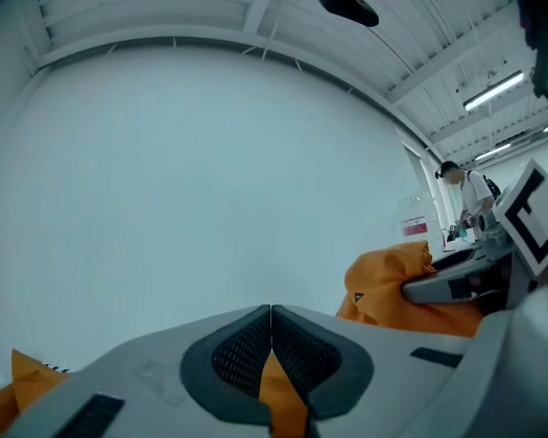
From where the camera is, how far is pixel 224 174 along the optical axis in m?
0.593

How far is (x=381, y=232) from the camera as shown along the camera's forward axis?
2.967 feet

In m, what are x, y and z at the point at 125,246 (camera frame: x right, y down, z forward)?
(-0.479, 0.083, 0.386)

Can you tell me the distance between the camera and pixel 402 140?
1658 millimetres

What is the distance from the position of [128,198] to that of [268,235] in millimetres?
531

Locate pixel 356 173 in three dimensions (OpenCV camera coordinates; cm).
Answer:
(52.6, -29.4, 93.5)

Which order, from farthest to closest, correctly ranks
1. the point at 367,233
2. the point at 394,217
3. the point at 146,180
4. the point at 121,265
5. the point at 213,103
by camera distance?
the point at 394,217 > the point at 367,233 > the point at 213,103 > the point at 146,180 > the point at 121,265

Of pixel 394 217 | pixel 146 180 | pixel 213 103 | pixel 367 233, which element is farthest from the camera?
pixel 394 217

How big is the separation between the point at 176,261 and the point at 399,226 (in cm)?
123.0

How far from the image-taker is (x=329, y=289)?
0.644 meters

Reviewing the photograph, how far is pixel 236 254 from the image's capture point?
529mm

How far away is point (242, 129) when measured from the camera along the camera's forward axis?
68.3 centimetres

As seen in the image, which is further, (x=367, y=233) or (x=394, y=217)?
(x=394, y=217)

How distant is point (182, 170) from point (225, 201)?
20.9 cm

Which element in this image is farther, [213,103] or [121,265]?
[213,103]

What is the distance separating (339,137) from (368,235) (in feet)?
2.200

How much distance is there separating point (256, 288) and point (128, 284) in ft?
1.410

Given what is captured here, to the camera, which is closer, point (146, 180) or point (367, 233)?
point (146, 180)

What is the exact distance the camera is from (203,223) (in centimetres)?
51.3

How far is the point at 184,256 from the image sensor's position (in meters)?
0.458

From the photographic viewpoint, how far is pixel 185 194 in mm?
513

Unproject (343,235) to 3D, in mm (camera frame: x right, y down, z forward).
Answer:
(353, 79, 758)

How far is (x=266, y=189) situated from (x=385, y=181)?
3.334ft
